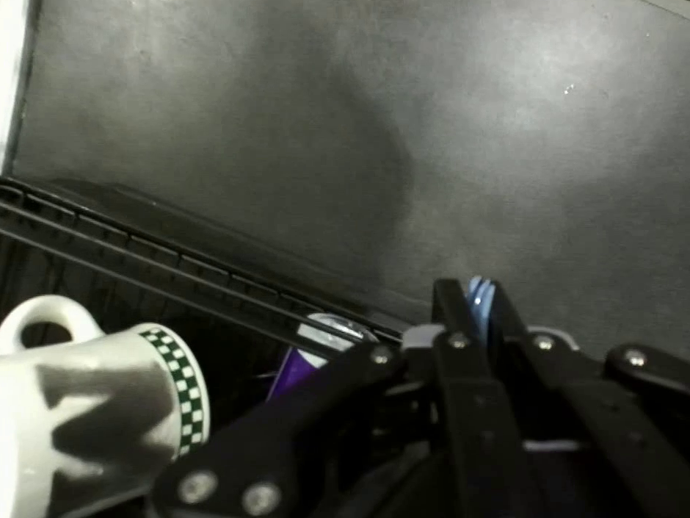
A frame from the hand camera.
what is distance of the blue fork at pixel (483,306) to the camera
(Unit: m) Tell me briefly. The distance between the lens and the blue fork at pixel (483,306) is 0.153 m.
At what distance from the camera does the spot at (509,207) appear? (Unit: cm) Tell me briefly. The distance from the camera to the spot at (509,207) is 31.3 cm.
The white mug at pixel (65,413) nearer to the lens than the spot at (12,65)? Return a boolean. true
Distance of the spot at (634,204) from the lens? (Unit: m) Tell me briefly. The range from the camera to the spot at (634,204) is 0.309 m.
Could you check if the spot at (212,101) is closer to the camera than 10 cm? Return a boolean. false
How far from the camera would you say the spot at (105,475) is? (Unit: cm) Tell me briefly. The spot at (105,475) lies at roughly 21.6 cm from the camera.
